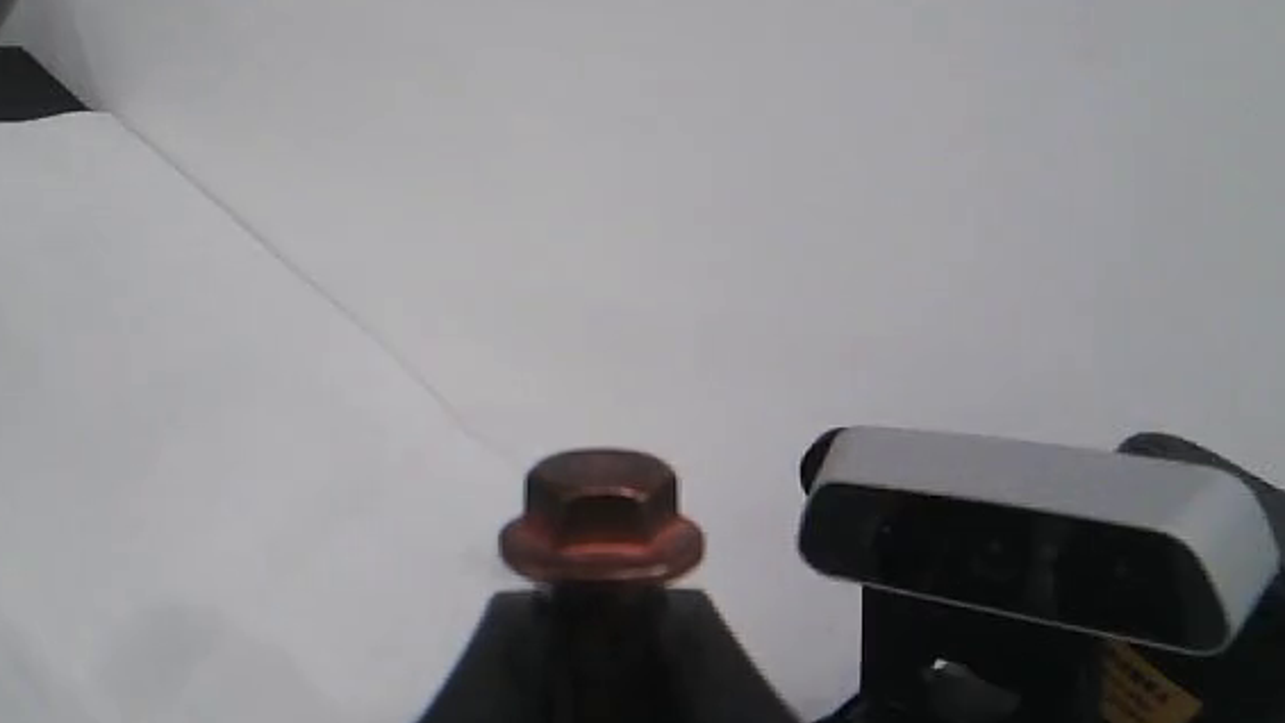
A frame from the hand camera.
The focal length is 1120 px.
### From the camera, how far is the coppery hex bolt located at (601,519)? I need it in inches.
About 4.0 in.

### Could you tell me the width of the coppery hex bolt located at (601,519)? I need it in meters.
About 0.015 m.

